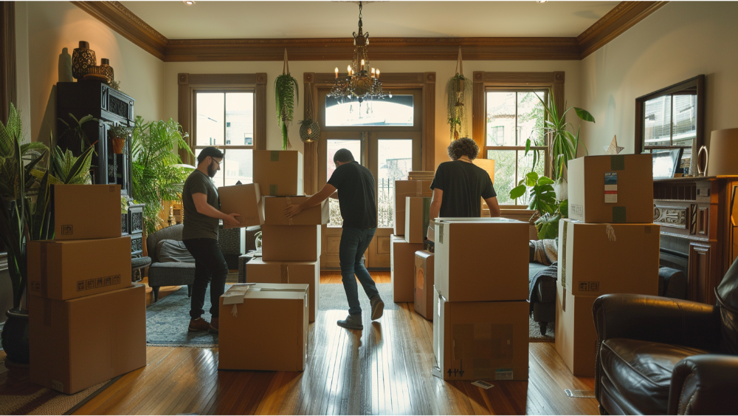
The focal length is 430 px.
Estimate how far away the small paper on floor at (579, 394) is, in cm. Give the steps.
Edge pixels: (565, 392), (594, 394)
Real size ≈ 15.2 cm
Size in pixels = √((594 - 565)² + (394 - 392)²) = 29 px
Distance = focal length × real size / size in pixels = 430 × 15.2 / 29 = 225.4 cm
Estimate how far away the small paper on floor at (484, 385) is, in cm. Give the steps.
Edge pixels: (471, 382), (494, 386)
Real size ≈ 12.6 cm
Size in pixels = √((494 - 471)² + (386 - 382)²) = 23 px
Distance = focal length × real size / size in pixels = 430 × 12.6 / 23 = 235.6 cm
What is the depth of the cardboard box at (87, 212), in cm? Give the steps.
Edge pixels: (54, 212), (121, 212)
Real size ≈ 35.3 cm
Size in pixels = 121 - 54 = 67 px
Distance = focal length × real size / size in pixels = 430 × 35.3 / 67 = 226.6 cm
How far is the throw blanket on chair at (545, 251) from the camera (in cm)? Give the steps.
Edge pixels: (530, 252), (557, 252)
Real size ≈ 26.0 cm
Size in pixels = 557 - 530 = 27 px
Distance = focal length × real size / size in pixels = 430 × 26.0 / 27 = 414.1 cm
